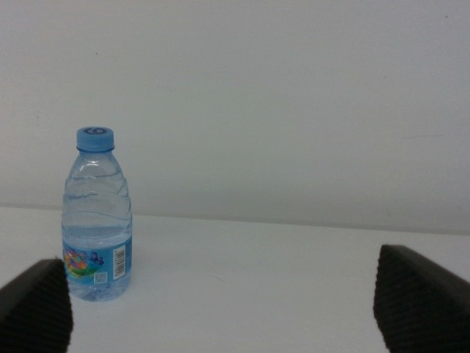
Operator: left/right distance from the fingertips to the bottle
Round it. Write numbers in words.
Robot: Left: eleven centimetres
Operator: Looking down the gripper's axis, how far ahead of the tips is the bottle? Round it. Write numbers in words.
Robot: Twenty-eight centimetres
